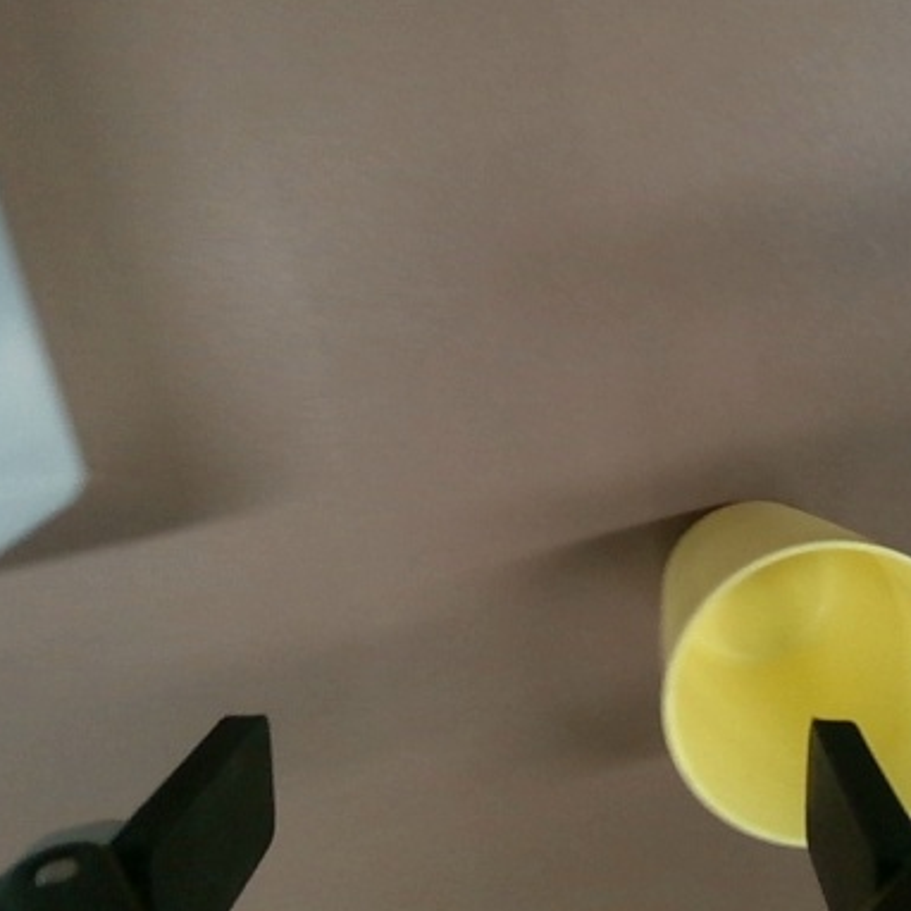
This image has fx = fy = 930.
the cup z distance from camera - 11.5 inches
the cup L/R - right
